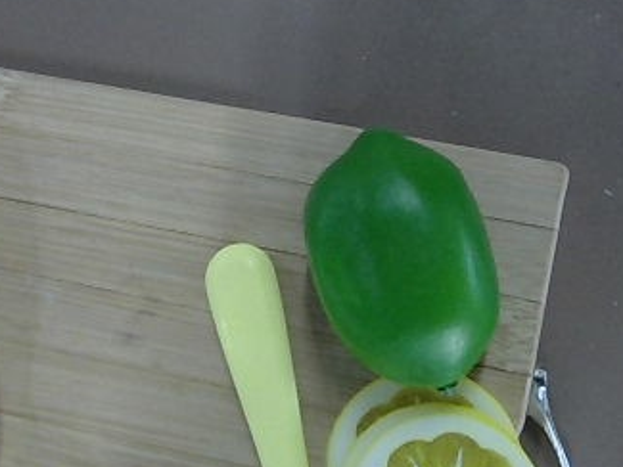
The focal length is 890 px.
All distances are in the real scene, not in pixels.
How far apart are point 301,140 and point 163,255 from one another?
0.186 ft

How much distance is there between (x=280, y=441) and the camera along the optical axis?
0.268 meters

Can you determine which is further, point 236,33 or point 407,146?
point 236,33

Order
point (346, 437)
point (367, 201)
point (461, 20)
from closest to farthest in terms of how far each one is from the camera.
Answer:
point (367, 201)
point (346, 437)
point (461, 20)

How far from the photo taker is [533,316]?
0.863ft

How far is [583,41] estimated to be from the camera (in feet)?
0.916

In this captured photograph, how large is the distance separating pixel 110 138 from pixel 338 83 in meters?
0.076

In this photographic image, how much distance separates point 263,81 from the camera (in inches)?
11.71

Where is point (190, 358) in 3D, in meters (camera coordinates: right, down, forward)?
(-0.038, 0.039, 0.281)

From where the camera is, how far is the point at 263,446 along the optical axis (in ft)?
0.883

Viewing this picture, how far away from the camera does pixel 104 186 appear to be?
28.8 cm

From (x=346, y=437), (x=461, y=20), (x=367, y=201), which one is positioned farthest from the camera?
(x=461, y=20)

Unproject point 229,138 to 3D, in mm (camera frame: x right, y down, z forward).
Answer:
(-26, -30, 281)

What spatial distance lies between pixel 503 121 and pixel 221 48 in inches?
3.83

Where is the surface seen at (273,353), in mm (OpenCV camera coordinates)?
(-11, 36, 270)

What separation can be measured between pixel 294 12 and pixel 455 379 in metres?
0.136

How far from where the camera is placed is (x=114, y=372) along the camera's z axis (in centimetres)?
28.5

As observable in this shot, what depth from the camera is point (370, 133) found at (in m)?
0.246

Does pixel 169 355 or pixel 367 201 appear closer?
pixel 367 201

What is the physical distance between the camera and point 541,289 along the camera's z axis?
263mm

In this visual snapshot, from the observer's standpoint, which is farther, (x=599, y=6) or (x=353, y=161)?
(x=599, y=6)

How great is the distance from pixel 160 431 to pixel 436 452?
8.8 cm

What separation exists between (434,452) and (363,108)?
11.3 cm
